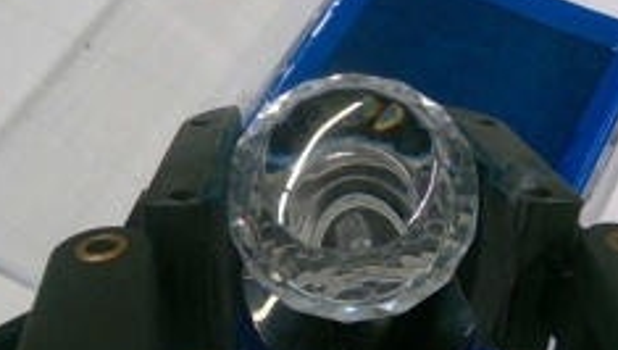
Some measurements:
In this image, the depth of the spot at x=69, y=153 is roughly 6.8 in.
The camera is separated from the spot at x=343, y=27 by 6.3 in.
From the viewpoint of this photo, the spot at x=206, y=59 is 7.2 in away.
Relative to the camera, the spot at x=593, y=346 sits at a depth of 2.8 in.
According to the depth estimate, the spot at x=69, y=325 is 2.5 in from the camera.
